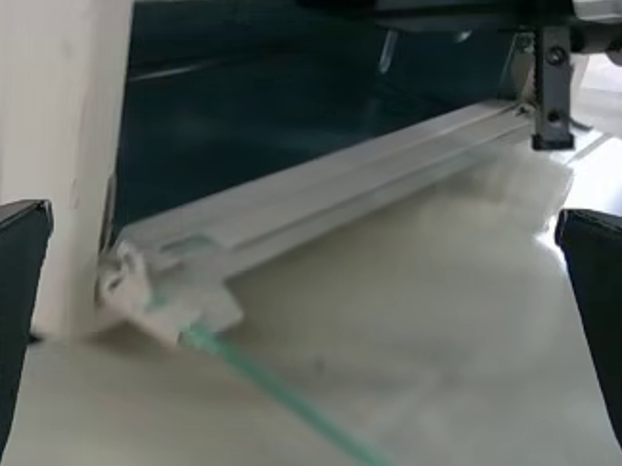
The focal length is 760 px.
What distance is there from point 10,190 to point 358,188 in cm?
10.1

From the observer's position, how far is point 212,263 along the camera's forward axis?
17.7cm

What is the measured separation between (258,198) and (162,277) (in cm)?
4.7

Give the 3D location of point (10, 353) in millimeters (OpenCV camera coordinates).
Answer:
(-34, 14, 84)

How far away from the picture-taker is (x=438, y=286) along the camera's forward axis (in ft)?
0.94

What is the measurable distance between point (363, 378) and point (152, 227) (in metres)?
0.09

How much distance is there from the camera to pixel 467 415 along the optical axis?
0.23m

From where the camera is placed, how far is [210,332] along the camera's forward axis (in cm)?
16.7

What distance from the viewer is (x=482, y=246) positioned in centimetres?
31.7

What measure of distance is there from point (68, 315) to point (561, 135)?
0.17 metres

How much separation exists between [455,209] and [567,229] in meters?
0.24

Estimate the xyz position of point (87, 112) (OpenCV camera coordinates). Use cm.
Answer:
(-4.5, -2.4, 14.9)

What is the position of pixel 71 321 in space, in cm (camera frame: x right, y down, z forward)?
(-5.6, 2.1, 17.6)

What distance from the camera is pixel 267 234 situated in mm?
193

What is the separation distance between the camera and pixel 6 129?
0.17 m

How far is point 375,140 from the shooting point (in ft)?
0.84

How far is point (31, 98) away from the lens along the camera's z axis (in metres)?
0.16

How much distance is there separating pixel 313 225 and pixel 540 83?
9.8 cm
